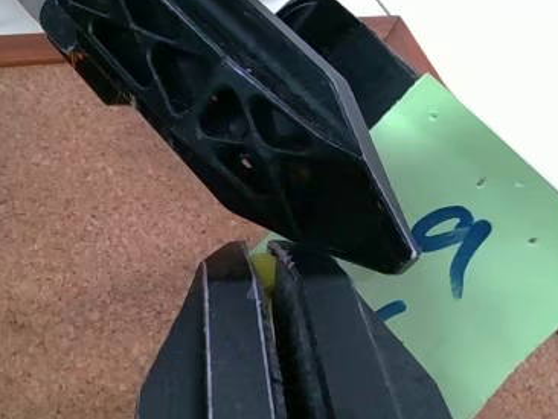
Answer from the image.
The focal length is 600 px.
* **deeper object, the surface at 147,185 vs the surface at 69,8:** surface at 147,185
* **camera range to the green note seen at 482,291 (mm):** 107
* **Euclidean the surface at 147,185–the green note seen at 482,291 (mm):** 151
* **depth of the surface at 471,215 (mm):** 109
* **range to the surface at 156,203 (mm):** 225
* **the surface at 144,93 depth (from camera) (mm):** 113
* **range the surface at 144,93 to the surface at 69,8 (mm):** 21
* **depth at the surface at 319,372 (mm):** 66
